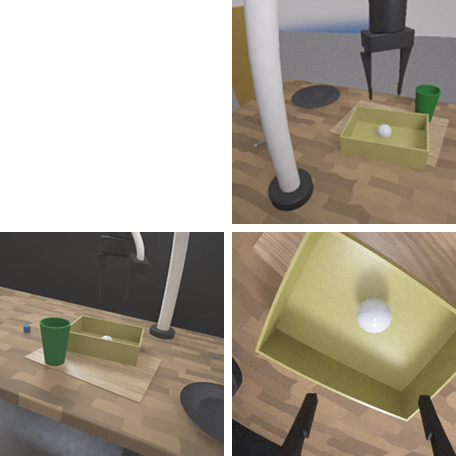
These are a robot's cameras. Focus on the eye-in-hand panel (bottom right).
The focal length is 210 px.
The bin sideways from the fingers: how far (centimetres)? -> 1.8 to the left
For this frame, decide whether the end effector is aligned with the ball to within 4 centimeters. Answer yes or no. -> yes
What is the projected distance from the fingertips to the ball along the approach direction (centimetres)? Digits only. -> 9.3
